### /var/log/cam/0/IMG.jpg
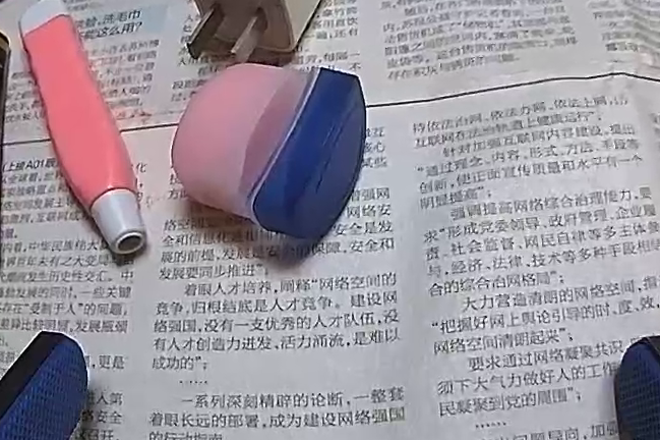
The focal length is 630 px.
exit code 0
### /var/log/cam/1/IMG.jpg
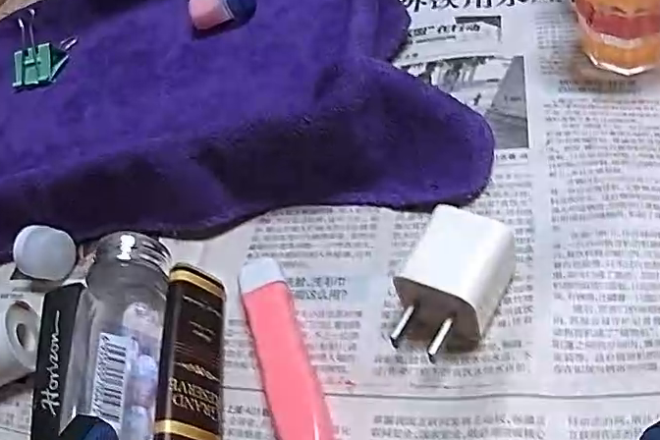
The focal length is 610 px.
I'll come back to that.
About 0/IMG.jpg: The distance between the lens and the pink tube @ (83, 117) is 0.138m.
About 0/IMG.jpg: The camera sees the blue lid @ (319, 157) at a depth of 0.118m.
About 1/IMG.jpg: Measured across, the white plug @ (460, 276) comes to 0.030m.
